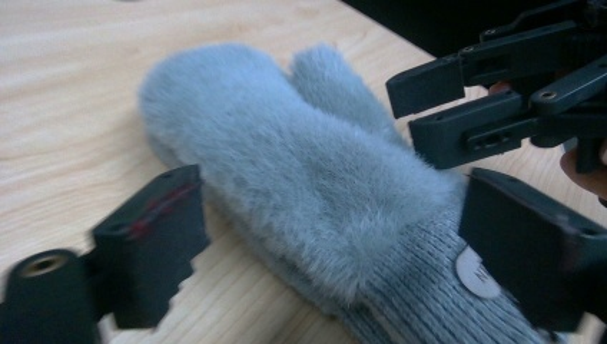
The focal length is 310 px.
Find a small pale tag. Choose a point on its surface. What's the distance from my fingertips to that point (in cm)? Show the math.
Where the fingertips would meet: at (330, 192), depth ~ 11.4 cm
Small pale tag: at (478, 283), depth ~ 10.2 cm
Ahead = object depth - fingertip depth = 10.2 - 11.4 = -1.2 cm
Right of the fingertips ~ 4.8 cm
Down from the fingertips ~ 2.9 cm
Straight-line distance = sqrt(ahead**2 + right**2 + down**2) = sqrt((-1.2)**2 + 4.8**2 + 2.9**2) = 5.7 cm
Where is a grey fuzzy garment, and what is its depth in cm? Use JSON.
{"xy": [338, 205], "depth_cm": 12.3}
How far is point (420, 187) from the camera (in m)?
0.123
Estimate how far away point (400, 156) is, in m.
0.129
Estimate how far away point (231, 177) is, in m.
0.128
